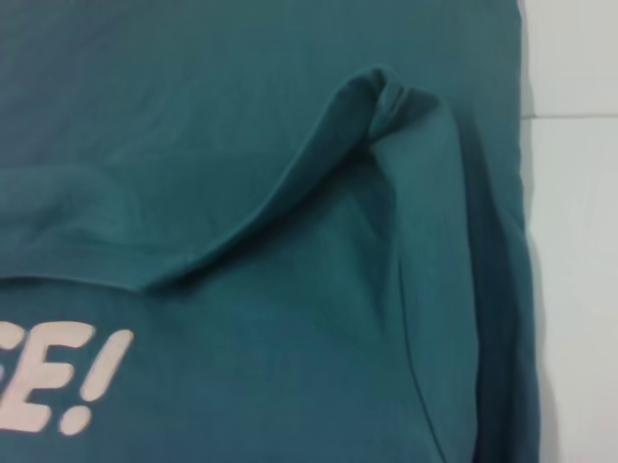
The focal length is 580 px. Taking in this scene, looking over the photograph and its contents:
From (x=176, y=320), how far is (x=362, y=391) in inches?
3.77

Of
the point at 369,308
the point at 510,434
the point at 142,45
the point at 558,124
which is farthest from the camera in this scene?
the point at 142,45

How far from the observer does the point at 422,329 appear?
0.24 meters

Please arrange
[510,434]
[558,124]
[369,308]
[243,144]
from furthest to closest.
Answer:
[243,144], [558,124], [369,308], [510,434]

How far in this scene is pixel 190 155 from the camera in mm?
345

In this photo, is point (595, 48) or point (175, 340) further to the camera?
point (595, 48)

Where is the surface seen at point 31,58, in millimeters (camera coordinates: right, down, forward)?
(-220, -137, 458)

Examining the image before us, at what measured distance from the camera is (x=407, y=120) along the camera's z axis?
0.31 meters

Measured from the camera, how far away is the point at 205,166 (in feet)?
1.10

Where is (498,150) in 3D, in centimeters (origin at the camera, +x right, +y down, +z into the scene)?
(9.2, -4.2, 29.3)

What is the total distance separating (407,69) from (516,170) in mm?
101

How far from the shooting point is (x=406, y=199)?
0.28 metres

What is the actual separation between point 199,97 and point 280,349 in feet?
0.64

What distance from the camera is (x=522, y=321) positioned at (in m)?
0.24

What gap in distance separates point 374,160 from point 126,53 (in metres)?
0.23

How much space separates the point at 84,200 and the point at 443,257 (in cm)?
20.8

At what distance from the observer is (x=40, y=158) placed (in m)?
0.38

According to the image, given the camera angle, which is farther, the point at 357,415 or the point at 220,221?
the point at 220,221

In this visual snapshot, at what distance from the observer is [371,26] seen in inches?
15.04

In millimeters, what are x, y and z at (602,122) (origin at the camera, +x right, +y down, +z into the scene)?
(141, -55, 291)

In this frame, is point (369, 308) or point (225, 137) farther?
point (225, 137)

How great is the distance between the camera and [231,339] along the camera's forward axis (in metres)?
0.26

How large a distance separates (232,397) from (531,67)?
236 millimetres
